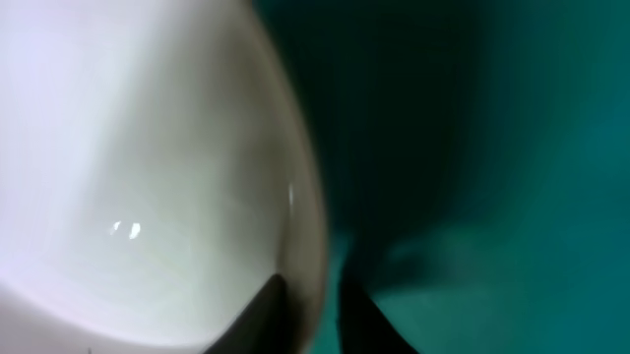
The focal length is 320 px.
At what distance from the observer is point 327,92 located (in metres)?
0.076

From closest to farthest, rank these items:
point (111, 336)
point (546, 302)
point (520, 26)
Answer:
point (520, 26) → point (546, 302) → point (111, 336)

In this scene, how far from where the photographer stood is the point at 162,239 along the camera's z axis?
0.338 feet

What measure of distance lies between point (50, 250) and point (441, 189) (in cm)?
13.9

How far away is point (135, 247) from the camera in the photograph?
0.107 meters

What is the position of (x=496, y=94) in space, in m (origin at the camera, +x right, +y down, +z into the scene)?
(0.041, -0.018, 0.070)

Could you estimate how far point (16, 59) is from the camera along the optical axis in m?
0.094

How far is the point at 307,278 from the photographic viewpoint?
94 mm

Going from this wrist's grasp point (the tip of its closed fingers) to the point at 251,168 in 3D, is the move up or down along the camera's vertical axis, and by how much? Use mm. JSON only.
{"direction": "up", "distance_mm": 37}

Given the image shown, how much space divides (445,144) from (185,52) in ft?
0.219

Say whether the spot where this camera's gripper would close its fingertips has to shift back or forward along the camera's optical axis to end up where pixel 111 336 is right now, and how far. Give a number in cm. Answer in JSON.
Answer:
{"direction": "forward", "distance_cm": 3.2}

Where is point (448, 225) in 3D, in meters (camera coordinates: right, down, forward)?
(0.034, 0.013, 0.080)

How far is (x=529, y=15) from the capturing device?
0.063 meters

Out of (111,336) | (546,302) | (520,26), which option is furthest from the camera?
(111,336)

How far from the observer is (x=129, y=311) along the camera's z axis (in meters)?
0.119

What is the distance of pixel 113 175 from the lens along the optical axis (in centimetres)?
10.0

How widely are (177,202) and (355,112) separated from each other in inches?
2.37

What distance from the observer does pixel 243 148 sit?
0.087 m

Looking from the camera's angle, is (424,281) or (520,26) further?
(424,281)

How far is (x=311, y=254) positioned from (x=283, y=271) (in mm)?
11

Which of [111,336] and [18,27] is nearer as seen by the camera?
[18,27]

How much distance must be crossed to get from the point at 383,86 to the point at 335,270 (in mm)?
53

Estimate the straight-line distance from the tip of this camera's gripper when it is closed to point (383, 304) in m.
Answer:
0.022

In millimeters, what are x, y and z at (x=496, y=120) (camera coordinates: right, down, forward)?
(42, -13, 72)

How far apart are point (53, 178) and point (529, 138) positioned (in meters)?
0.141

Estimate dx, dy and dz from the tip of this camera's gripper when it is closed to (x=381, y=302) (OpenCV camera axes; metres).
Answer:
(0.021, 0.003, 0.001)

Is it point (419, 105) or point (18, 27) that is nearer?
point (419, 105)
